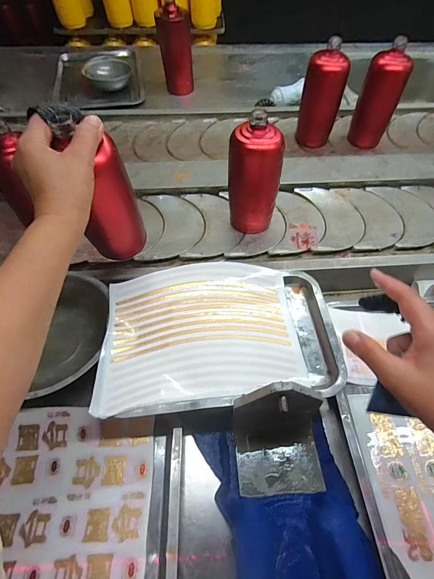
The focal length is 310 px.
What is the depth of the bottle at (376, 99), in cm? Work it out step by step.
Opposite edges: (404, 35), (358, 149)
Actual size ≈ 26.7 cm
Size in pixels = sqrt((404 - 358)^2 + (149 - 35)^2) = 123 px
Depth = focal length * actual size / size in pixels = 310 * 26.7 / 123 = 67.3 cm
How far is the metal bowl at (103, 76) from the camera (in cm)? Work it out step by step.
Opposite edges: (81, 73), (132, 73)
Actual size ≈ 14.4 cm
Size in pixels = 132 - 81 = 51 px
Depth = focal length * actual size / size in pixels = 310 * 14.4 / 51 = 87.5 cm
